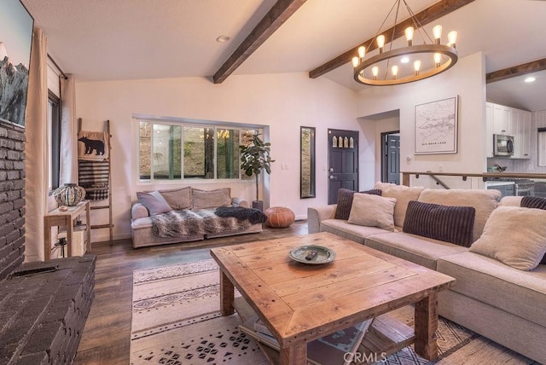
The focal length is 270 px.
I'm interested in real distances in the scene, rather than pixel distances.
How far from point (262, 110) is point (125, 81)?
2.36 metres

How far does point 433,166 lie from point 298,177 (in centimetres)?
252

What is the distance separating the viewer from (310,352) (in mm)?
1408

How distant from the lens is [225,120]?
16.4 feet

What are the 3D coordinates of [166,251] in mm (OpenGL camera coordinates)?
(-1446, -935, -3684)

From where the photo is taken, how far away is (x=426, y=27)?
12.7 ft

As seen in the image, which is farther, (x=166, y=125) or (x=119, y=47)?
(x=166, y=125)

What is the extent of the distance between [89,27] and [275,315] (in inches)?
112

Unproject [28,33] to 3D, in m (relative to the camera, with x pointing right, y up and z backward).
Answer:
(-1.82, 1.11, -2.01)

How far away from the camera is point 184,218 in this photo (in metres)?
4.00

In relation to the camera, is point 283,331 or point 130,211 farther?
point 130,211

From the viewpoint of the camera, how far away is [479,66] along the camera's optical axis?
408 cm

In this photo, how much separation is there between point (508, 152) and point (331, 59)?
3688mm

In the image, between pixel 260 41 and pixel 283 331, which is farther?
pixel 260 41

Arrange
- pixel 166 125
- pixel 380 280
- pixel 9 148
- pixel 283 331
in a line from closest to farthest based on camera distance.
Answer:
1. pixel 283 331
2. pixel 380 280
3. pixel 9 148
4. pixel 166 125

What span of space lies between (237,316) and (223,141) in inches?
153

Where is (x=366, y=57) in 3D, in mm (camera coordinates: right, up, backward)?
(1643, 2198, -4758)

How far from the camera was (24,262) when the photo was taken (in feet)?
7.23

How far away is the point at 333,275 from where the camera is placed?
1.62 metres

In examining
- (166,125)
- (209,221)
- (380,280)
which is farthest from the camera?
(166,125)

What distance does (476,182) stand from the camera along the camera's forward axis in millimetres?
4078

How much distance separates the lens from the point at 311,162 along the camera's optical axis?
234 inches

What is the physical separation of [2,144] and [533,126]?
26.9 feet
